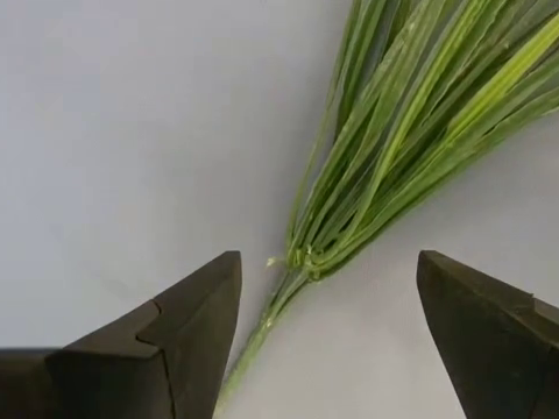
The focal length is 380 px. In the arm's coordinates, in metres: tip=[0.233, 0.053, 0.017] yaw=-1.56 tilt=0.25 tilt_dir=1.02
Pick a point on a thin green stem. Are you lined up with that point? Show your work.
Thin green stem: at (264, 332)
Where the gripper would land: (348, 252)
Offset right in the picture: about -0.033 m
Offset up in the picture: about -0.039 m
Picture right, in the arm's axes = (cos(yaw), sin(yaw)) = (cos(-1.56), sin(-1.56)) = (0.011, -1.000)
Picture up, in the arm's axes = (-sin(yaw), cos(yaw)) = (1.000, 0.011)
Move = offset right * picture right + offset up * picture up = -0.033 * (0.011, -1.000) + (-0.039) * (1.000, 0.011) = (-0.039, 0.033) m
New position = tip + move = (0.233, 0.053) + (-0.039, 0.033) = (0.194, 0.086) m
Length of the move = sqrt((-0.039)^2 + 0.033^2) = 0.051 m
Lined up (within 0.02 m)? 0.051 >= 0.02, so no
